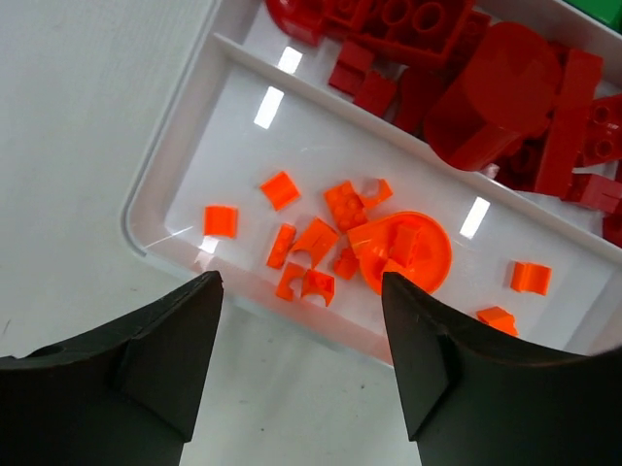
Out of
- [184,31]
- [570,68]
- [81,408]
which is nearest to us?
[81,408]

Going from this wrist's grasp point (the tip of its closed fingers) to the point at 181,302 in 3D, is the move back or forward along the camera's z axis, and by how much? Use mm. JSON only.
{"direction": "back", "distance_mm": 40}

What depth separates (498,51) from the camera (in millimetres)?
156

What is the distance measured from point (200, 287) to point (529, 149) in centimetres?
15.8

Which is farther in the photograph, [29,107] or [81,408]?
[29,107]

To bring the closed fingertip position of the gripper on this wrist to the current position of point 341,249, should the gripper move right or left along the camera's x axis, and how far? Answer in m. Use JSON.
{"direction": "right", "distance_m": 0.021}

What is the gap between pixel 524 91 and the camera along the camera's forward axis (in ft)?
0.501

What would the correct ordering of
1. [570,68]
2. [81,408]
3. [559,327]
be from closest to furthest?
[81,408] → [570,68] → [559,327]

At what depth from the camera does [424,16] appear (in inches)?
6.45

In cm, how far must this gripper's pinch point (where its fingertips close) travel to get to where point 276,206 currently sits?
6.4

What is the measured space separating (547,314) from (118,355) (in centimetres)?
22.8

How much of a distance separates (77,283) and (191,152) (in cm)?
10.4

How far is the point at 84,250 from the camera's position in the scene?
0.217 meters

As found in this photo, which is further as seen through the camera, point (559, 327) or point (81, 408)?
point (559, 327)

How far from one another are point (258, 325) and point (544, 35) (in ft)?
0.699

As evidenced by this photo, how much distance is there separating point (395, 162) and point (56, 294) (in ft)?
0.683

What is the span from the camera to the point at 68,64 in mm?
201

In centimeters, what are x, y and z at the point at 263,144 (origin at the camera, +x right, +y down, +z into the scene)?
(-2.7, -5.0, 20.2)

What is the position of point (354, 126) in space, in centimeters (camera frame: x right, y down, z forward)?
(2.1, -5.9, 20.1)

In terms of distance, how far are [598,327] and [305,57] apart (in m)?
0.222

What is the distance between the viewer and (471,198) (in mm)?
208

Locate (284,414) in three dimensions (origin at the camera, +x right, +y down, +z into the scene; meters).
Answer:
(-0.018, 0.108, 0.232)

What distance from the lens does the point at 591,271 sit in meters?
0.216

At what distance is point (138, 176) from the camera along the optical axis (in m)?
0.168

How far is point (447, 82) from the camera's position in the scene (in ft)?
0.564

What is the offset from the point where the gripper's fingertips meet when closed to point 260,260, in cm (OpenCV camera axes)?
(-2.4, -0.4, 6.3)

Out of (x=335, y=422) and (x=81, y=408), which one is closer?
(x=81, y=408)
